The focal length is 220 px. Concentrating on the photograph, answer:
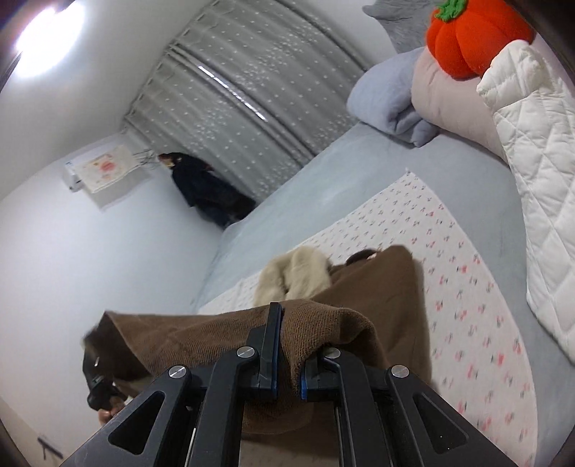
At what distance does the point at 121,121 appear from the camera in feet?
6.792

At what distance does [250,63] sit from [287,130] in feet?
3.064

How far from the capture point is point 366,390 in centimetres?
5.9

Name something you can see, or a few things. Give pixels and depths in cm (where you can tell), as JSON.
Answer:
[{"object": "white quilted duvet", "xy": [531, 172]}, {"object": "brown garment", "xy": [377, 287], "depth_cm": 34.1}, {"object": "fur collar", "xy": [298, 276], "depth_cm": 52.4}]

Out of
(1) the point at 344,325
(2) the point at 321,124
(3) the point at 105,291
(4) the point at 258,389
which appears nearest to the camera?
(4) the point at 258,389

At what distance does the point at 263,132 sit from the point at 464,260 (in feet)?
7.878

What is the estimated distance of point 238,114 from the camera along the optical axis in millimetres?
2099

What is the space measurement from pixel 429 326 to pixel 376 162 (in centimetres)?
64.9

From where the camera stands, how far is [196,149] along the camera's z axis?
2.375 metres

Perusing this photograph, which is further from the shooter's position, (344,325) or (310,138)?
(310,138)

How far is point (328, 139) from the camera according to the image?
2.139m

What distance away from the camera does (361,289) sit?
0.365 metres

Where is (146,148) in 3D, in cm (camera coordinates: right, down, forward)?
(-197.6, -142.5, 237.4)

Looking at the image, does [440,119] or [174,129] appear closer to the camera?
[440,119]

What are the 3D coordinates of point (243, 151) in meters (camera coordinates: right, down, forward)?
(-0.531, -1.149, 2.349)

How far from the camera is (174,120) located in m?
2.161

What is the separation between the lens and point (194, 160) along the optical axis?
242.6 cm

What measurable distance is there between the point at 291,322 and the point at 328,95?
245.9cm
